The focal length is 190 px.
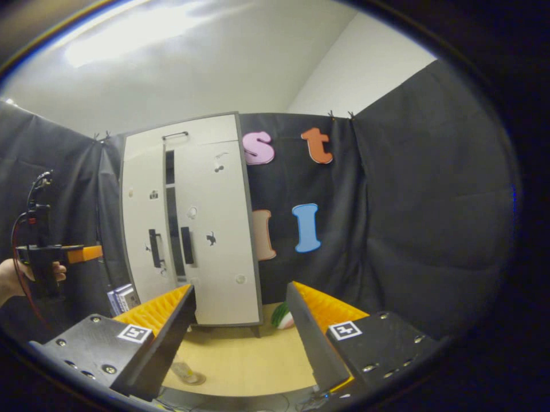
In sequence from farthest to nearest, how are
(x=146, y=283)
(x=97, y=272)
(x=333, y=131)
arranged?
(x=333, y=131) > (x=97, y=272) > (x=146, y=283)

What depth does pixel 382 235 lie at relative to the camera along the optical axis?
1010mm

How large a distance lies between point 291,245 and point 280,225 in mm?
151

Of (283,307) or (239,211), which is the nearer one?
(239,211)

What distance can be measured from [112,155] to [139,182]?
1.984 ft

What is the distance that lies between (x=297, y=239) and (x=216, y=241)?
56.9 centimetres

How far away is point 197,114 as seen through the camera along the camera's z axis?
7.433 ft

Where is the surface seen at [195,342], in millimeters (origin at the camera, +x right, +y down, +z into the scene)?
(-329, 738, 573)

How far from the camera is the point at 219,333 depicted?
681 millimetres

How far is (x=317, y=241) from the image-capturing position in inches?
42.21

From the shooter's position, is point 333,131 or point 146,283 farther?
point 333,131

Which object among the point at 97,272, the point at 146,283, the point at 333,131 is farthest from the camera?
the point at 333,131

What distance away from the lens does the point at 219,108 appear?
231.7 centimetres

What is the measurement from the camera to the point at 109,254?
0.72 meters

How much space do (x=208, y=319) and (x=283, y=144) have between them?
1117mm

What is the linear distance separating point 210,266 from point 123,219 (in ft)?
1.34

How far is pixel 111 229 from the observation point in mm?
742

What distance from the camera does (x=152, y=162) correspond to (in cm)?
58.5

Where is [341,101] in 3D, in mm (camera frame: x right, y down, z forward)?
(663, -1061, 1345)

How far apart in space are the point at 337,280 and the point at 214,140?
116.5cm

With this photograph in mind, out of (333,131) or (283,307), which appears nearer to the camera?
(283,307)

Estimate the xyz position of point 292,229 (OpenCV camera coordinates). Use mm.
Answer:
(103, 150, 1046)

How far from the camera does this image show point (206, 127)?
25.88 inches
